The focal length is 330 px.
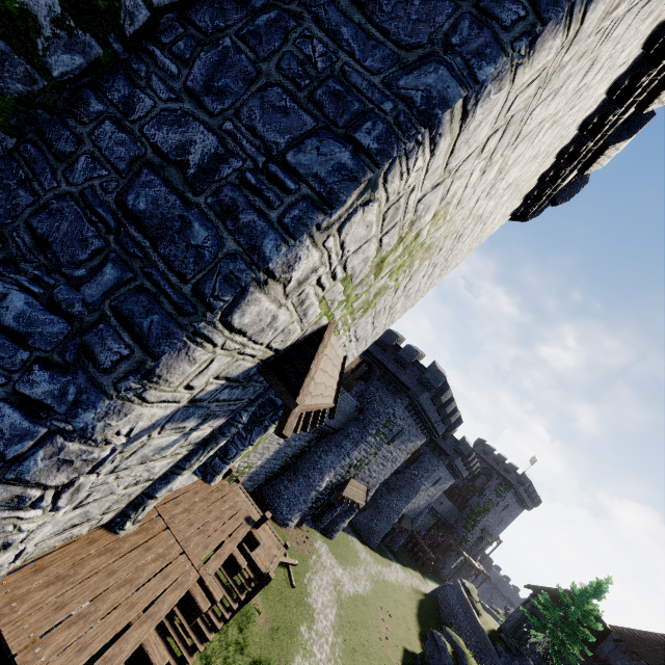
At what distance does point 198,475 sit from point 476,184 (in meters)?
9.10

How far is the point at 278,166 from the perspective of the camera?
314 cm

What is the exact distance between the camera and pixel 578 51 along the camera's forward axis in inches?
164

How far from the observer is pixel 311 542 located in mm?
27359

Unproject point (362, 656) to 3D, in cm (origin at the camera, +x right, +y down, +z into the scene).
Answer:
(190, 2079, 2136)

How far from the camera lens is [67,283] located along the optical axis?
310 centimetres

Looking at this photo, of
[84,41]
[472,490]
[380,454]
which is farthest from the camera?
[472,490]

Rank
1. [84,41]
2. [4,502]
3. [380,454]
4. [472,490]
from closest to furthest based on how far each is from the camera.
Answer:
[4,502]
[84,41]
[380,454]
[472,490]

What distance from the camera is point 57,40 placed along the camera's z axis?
3141mm

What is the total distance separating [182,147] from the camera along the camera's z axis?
3.29 meters

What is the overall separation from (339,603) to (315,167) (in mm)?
29567

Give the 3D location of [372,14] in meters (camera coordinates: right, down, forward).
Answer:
(0.41, -3.26, 3.40)

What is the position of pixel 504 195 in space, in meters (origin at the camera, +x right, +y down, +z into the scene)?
(4.30, -3.41, 8.30)

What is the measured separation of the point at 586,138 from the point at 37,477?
43.2 ft

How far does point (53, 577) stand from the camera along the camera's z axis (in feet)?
14.2

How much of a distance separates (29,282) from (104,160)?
1.39 metres

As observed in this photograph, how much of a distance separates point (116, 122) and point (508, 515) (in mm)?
77819

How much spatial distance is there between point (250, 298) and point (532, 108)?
4737mm

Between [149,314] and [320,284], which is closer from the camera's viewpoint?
[149,314]

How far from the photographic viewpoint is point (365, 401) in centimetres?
2795

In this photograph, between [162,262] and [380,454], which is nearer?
[162,262]

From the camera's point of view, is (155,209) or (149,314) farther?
(155,209)

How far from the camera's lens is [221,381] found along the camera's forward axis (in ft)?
13.8
